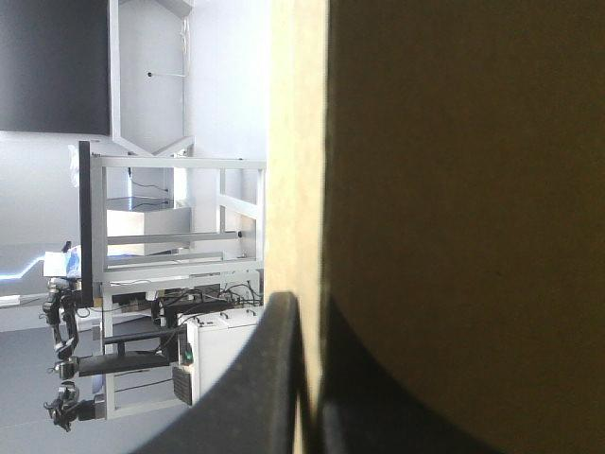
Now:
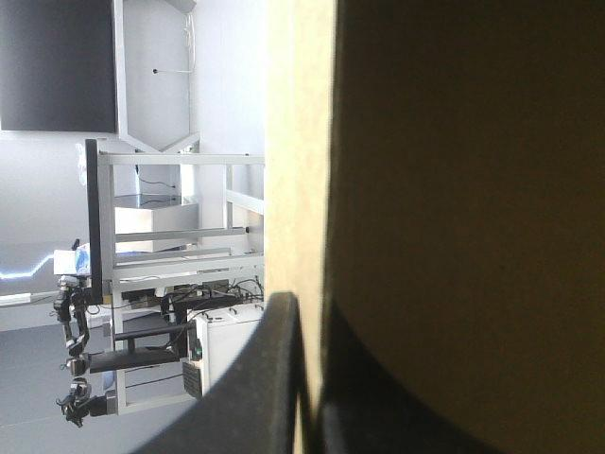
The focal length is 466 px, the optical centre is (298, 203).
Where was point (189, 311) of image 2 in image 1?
[180, 315]
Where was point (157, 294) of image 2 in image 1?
[148, 298]
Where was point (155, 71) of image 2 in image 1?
[150, 74]
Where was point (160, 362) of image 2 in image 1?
[150, 366]
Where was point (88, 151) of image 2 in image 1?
[81, 153]
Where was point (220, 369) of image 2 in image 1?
[213, 372]
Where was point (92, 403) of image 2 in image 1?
[80, 407]
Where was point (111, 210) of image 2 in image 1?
[103, 212]
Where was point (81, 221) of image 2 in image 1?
[73, 223]
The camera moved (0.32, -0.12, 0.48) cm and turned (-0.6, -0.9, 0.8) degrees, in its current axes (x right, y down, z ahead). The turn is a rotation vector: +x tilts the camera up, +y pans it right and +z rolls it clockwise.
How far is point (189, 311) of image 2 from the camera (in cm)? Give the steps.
Match in image 1: (180, 315)
Lens distortion: small
With the camera's turn undone = (180, 315) rotated by (0.6, 0.9, -0.8) degrees = (190, 311)
Shift in x = 190 - 189 = 1 px, too small to triangulate
Depth by eye: about 295.3 cm
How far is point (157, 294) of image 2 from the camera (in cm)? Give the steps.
Match in image 1: (148, 298)
Lens distortion: small
With the camera's turn undone = (148, 298) rotated by (0.6, 0.9, -0.8) degrees = (158, 294)
Shift in x = 158 - 157 = 1 px, too small to triangulate
Depth by eye: about 327.7 cm
